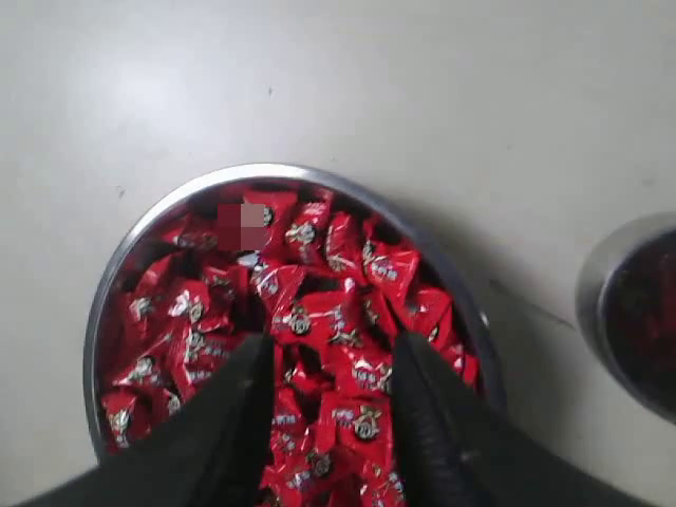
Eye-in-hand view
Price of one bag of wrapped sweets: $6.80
I want to know how far the point at column 617, row 317 is from the camera. Answer in centimeters. Roughly is fine. Write numbers in words.

seventeen centimetres

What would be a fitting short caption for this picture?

Gripper over a bowl of red wrapped candies

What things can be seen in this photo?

Two round metal containers, many red wrapped pieces, a pale surface and dark gripper fingers are in view.

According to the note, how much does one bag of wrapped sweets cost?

One bag of wrapped sweets costs $6.80.

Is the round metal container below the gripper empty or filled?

Filled

